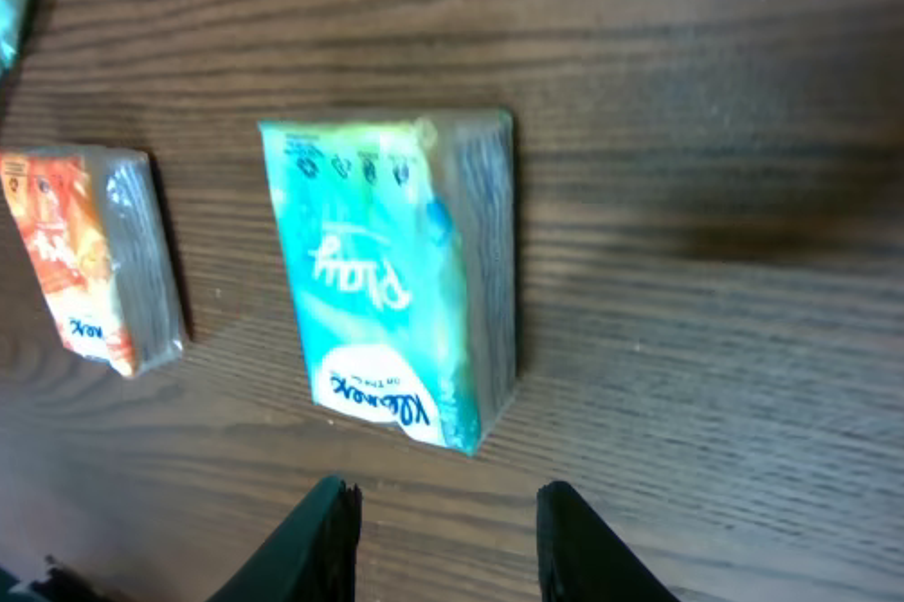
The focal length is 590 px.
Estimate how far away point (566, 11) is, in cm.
11.2
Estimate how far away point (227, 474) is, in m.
0.247
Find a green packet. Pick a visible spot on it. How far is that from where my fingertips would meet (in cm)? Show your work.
Where the fingertips would meet: at (460, 509), depth ≈ 9.5 cm
Green packet: at (391, 181), depth ≈ 11.3 cm
Forward = object depth − fingertip depth = 11.3 − 9.5 = 1.8 cm
Right of the fingertips ≈ -1.3 cm
Down from the fingertips ≈ -5.7 cm
Distance = √(forward² + right² + down²) = √(1.8² + (-1.3)² + (-5.7)²) = 6.1 cm
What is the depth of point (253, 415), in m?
0.219
